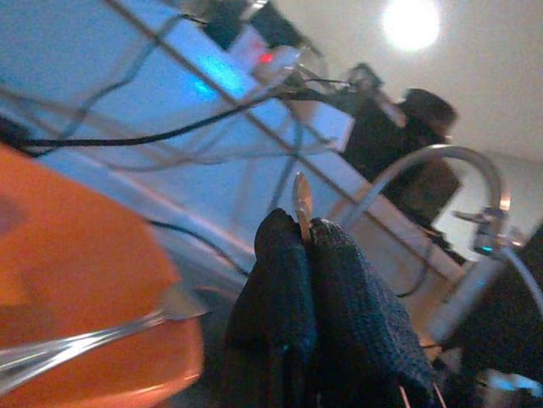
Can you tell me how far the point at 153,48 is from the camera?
39.7 cm

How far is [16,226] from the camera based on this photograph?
21.2 cm

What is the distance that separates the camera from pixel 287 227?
3.33 inches

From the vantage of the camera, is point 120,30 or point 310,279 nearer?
point 310,279

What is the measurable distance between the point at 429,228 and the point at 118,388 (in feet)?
2.11

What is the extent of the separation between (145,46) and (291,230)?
39.5 centimetres

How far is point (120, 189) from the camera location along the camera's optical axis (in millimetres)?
437

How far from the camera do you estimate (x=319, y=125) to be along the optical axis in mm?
470

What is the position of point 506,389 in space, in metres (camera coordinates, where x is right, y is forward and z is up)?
(0.171, 0.251, -0.135)

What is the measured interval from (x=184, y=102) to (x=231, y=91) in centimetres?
6.2

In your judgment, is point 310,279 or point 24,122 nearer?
point 310,279

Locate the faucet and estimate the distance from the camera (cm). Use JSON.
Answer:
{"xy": [422, 155], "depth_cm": 47.7}

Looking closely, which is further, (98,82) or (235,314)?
(98,82)

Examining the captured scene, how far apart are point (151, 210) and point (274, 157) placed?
0.634 feet

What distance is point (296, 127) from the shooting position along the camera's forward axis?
0.47 meters

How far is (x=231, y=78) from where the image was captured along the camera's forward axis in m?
0.43

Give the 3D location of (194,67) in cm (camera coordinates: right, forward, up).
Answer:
(-9.6, 41.1, 16.8)

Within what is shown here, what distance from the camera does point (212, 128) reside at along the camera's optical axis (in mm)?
468
